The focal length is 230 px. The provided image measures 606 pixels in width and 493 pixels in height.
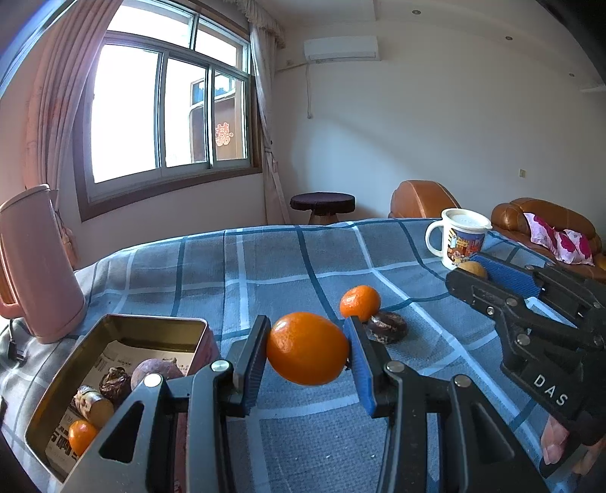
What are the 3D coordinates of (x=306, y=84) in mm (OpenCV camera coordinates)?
(12, -1961, 2038)

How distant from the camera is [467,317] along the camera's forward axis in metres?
0.245

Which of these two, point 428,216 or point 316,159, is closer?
point 428,216

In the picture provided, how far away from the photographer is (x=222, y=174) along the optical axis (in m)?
1.703

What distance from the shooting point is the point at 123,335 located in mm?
205

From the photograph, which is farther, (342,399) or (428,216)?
(428,216)

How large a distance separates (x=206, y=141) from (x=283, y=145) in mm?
1077

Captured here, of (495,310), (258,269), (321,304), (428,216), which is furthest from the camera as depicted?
(428,216)

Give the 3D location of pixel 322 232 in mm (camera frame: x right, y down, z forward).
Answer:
(31, -52, 410)

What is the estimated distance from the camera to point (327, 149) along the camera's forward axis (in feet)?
7.610

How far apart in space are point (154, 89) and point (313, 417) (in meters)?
1.732

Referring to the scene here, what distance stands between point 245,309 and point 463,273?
0.791 feet

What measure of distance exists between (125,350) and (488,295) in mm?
337

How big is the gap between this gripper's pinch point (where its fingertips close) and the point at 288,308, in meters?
0.160

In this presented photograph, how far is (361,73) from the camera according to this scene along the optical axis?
1.830m

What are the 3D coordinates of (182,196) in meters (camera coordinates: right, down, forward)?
(-0.797, -0.425, 1.327)

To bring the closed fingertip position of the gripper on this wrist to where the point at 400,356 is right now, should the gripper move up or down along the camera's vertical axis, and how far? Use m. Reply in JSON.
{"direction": "down", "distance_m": 0.060}

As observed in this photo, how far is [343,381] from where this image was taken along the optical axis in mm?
184

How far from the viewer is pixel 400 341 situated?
22.5 centimetres

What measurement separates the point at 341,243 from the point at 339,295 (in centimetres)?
11.7

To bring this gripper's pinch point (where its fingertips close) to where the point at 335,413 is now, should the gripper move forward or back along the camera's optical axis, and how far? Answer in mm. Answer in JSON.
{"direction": "forward", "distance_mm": 24}

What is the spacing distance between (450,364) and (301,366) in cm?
17.9

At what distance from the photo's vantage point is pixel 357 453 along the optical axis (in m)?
0.120

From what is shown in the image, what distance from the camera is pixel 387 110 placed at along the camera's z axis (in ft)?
6.391

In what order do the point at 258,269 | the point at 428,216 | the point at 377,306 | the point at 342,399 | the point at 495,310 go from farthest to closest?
the point at 428,216 > the point at 258,269 > the point at 377,306 > the point at 342,399 > the point at 495,310

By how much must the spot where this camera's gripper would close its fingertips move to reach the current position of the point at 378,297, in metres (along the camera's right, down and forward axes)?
(0.083, 0.005, 0.121)

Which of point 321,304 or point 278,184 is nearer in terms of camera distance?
point 321,304
